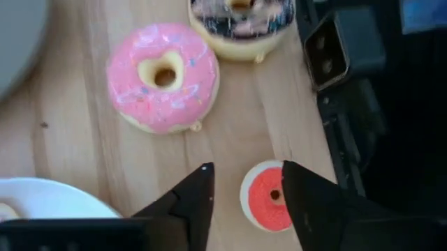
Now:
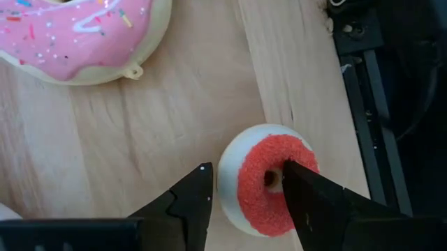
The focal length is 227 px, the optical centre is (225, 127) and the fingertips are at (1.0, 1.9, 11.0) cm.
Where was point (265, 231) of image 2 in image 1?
[267, 226]
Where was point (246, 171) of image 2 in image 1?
[254, 188]
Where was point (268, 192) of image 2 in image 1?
[273, 204]
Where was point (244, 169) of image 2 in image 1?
[253, 187]
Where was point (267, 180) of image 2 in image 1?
[273, 196]
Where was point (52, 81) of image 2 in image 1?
[149, 132]
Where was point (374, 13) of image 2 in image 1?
[342, 95]
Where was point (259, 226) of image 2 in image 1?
[263, 223]
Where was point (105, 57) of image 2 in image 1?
[184, 120]
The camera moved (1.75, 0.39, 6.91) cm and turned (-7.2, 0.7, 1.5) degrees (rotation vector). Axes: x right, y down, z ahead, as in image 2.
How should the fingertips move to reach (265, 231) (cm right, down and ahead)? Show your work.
In image 1: (267, 226)
Lens distortion: small
With the camera's turn undone = (267, 226) rotated by (7.2, -0.7, -1.5) degrees = (264, 192)
Shift in y = 192 - 231 = -39 px
Pixels from centre = 192 - 127 = 65 px
Depth = (focal length × move down - pixels from centre × move ahead) / shift = (227 × 0.39 - 65 × 6.91) / (-39) = (88.53 - 449.15) / (-39) = -360.62 / (-39) = 9.2 cm
Right of the camera = (x - centre x) × depth / focal length = (265 - 225) × 9.2 / 227 = 1.6 cm
Down from the camera = (y - centre y) × depth / focal length = (231 - 127) × 9.2 / 227 = 4.2 cm
Offset = (right, down, depth) - fingertips = (1.6, 4.2, 9.2) - (1.0, 1.9, 11.0) = (0.6, 2.3, -1.8) cm
Between the fingers? maybe
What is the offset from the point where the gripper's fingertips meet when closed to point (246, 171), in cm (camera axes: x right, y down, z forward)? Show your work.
In image 1: (254, 188)
Lens distortion: too large to triangulate
Depth ≈ 9.5 cm
Right of the camera = (x - centre x) × depth / focal length = (246 - 225) × 9.5 / 227 = 0.9 cm
Down from the camera = (y - centre y) × depth / focal length = (171 - 127) × 9.5 / 227 = 1.8 cm
Offset = (right, down, depth) - fingertips = (0.9, 1.8, 9.5) - (1.0, 1.9, 11.0) = (-0.1, -0.1, -1.5) cm
Between the fingers? yes
